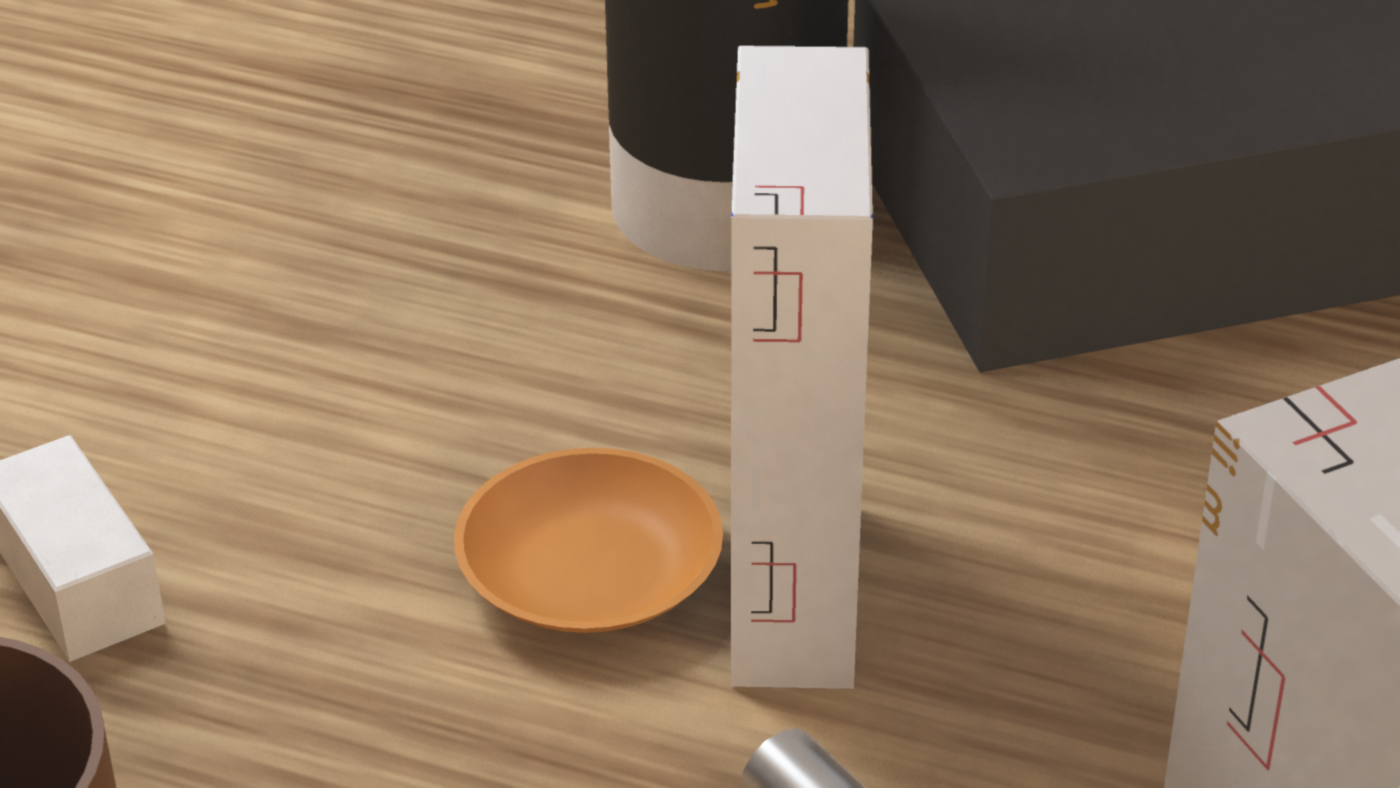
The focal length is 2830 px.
the block at pixel (75, 550) camera distance = 0.881 meters
z offset the spot at pixel (483, 111) from the box at pixel (798, 362) = 0.333 meters
viewer distance to the bowl at pixel (588, 539) = 0.925 meters
measured depth of the spot at pixel (1216, 367) = 0.999 meters
depth reading for the spot at pixel (1221, 240) = 0.989 meters
measured depth of the spot at pixel (718, 155) = 1.011 meters
